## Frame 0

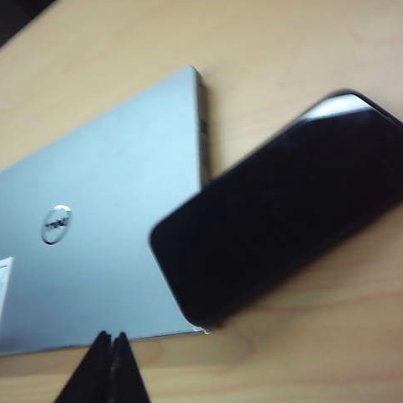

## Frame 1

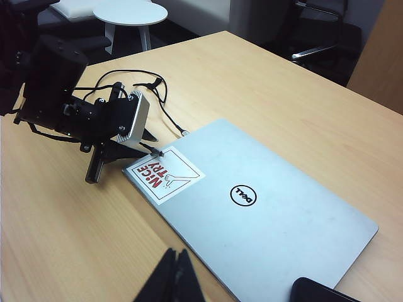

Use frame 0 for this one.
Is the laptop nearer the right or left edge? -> Left
